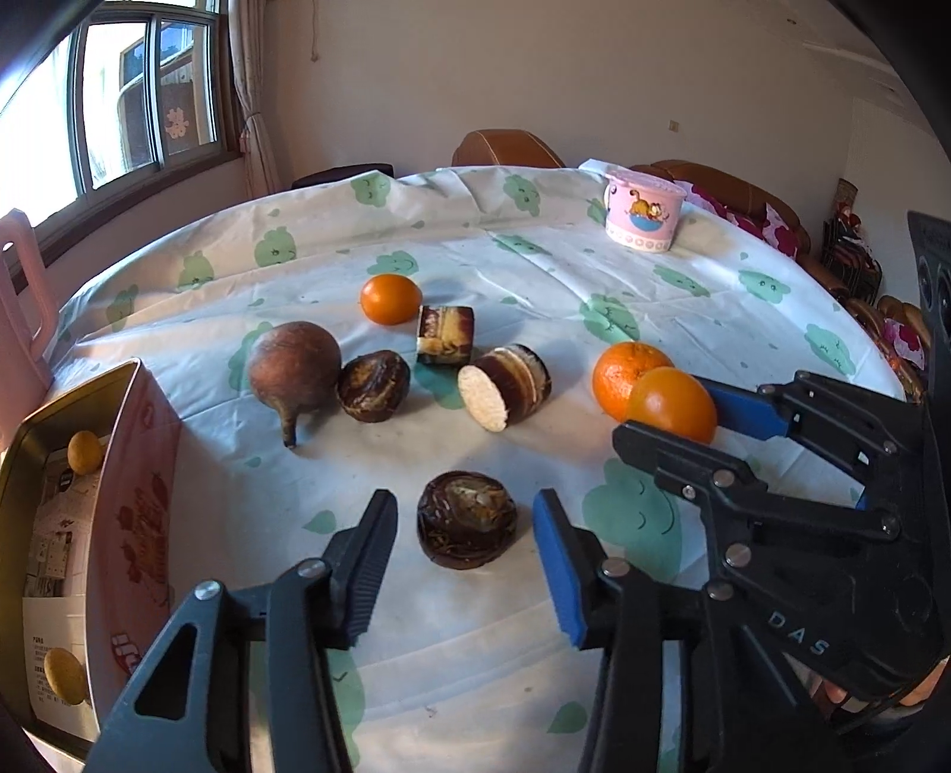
Query: To move the dark brown wrinkled fruit at (467, 516) onto the spot of the pink cup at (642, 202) by the shortest path, which way does it go in the image, left or right?
1: left
2: right
Result: 2: right
Query: In an unaltered print of this photo, which half, right or left, should you tell a friend to check for the pink cup?
1: left
2: right
Result: 2: right
Query: Which of the orange at (622, 363) or the dark brown wrinkled fruit at (467, 516) does not have the other one to its left, from the camera's view?
1: the orange
2: the dark brown wrinkled fruit
Result: 2: the dark brown wrinkled fruit
